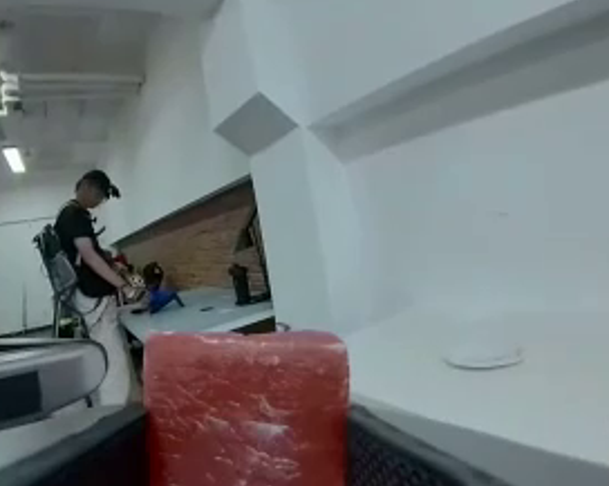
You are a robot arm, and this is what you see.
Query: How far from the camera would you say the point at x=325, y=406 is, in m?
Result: 0.086 m
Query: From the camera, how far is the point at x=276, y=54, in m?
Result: 1.219 m
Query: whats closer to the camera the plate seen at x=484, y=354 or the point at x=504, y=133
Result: the plate seen at x=484, y=354
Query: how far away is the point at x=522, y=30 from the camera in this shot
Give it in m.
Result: 0.697 m
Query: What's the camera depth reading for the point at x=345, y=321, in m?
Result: 1.313 m
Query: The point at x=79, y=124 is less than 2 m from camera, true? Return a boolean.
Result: false
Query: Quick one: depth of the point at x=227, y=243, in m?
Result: 2.259 m
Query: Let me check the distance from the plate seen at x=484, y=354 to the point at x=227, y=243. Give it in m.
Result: 1.842 m
